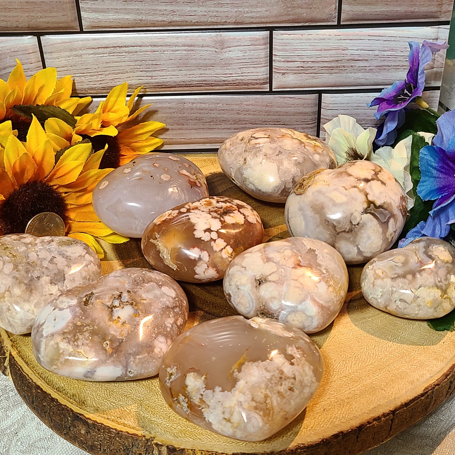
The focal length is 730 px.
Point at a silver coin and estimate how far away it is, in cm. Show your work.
Position in the image: (46, 225)
Edge pixels: (26, 225), (64, 224)
Size in pixels = √((64 − 26)² + (225 − 224)²) = 38 px
Physical size ≈ 2.3 cm
Distance = focal length × physical size / size in pixels = 730 × 2.3 / 38 = 44.2 cm
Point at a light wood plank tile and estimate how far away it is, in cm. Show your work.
Position in the image: (224, 116)
Edge pixels: (87, 110), (316, 112)
Size in pixels = √((316 − 87)² + (112 − 110)²) = 229 px
Physical size ≈ 16.4 cm
Distance = focal length × physical size / size in pixels = 730 × 16.4 / 229 = 52.3 cm
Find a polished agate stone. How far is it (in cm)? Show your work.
Position in the image: (241, 376)
Edge pixels: (160, 380), (321, 372)
Size in pixels = √((321 − 160)² + (380 − 372)²) = 161 px
Physical size ≈ 7.7 cm
Distance = focal length × physical size / size in pixels = 730 × 7.7 / 161 = 34.9 cm
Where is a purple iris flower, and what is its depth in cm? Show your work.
Position in the image: (403, 91)
Edge pixels: (376, 143), (430, 42)
Size in pixels = √((430 − 376)² + (143 − 42)²) = 115 px
Physical size ≈ 7.3 cm
Distance = focal length × physical size / size in pixels = 730 × 7.3 / 115 = 46.3 cm
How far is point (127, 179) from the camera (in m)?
0.446
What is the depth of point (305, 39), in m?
0.491
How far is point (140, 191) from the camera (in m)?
0.441
